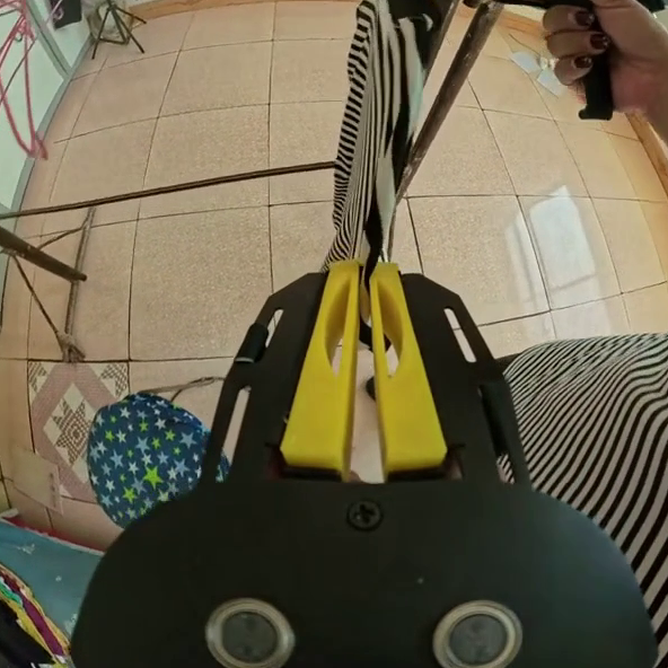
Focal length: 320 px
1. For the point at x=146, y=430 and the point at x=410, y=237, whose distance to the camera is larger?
Between the point at x=410, y=237 and the point at x=146, y=430, the one that lies farther from the camera is the point at x=410, y=237.
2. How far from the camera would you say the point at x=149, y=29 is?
The point at x=149, y=29 appears at a camera distance of 101.0cm.
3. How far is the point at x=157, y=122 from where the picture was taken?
From the lens, the point at x=157, y=122 is about 98.1cm away.
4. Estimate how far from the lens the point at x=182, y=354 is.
The range from the camera to the point at x=182, y=354 is 93.7cm.
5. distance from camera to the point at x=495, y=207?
Looking through the camera, the point at x=495, y=207 is about 102.0cm away.
